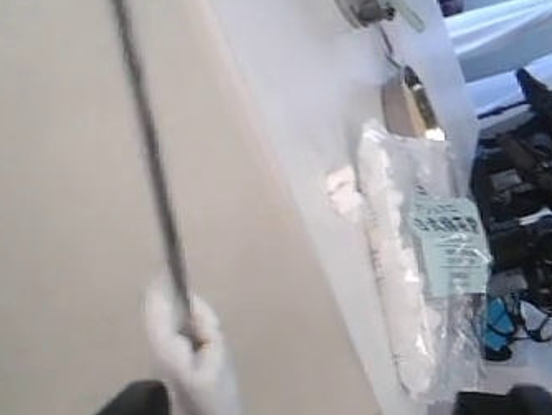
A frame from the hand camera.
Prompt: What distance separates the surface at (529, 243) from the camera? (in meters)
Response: About 1.236 m.

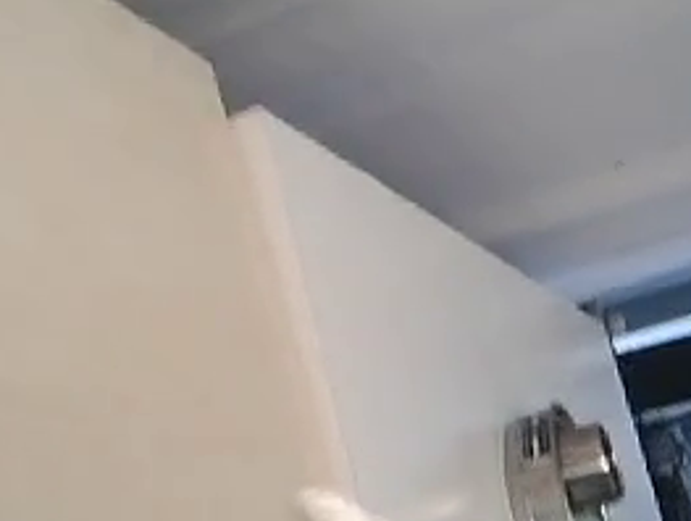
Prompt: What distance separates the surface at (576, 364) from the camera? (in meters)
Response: About 1.719 m.

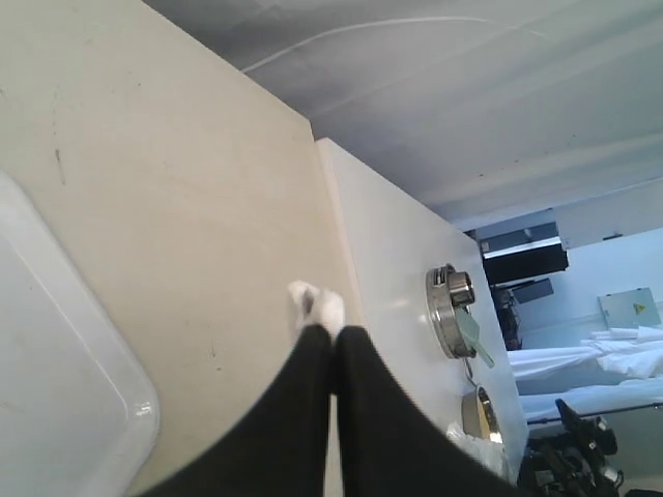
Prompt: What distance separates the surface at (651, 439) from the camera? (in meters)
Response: About 3.215 m.

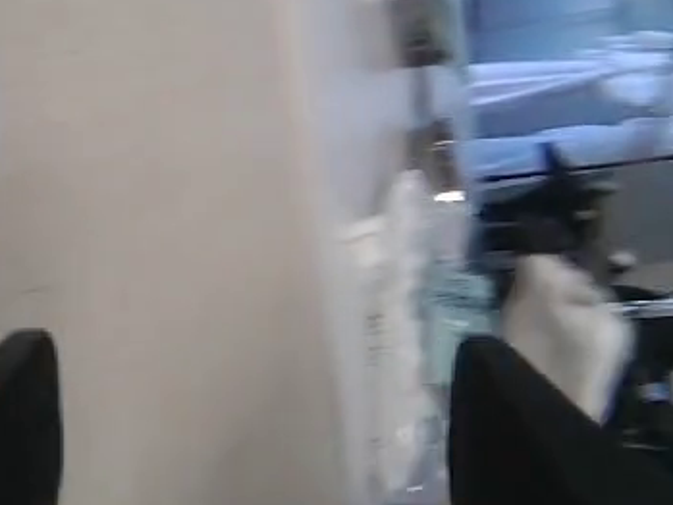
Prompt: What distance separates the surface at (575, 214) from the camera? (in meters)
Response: About 1.748 m.

